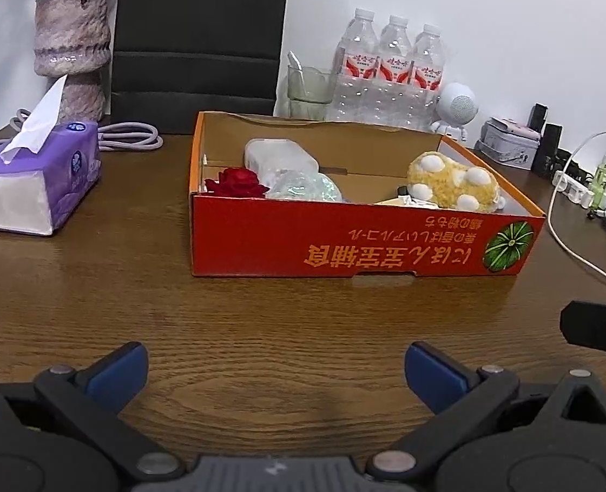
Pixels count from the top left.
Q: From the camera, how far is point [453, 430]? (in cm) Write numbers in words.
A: Seven centimetres
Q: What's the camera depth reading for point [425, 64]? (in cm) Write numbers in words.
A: Sixty-three centimetres
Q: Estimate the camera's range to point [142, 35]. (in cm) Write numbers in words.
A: Forty-nine centimetres
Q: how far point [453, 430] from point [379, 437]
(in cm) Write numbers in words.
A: Sixteen centimetres
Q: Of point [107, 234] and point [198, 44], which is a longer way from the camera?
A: Point [198, 44]
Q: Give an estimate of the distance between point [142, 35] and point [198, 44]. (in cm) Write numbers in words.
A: Eight centimetres
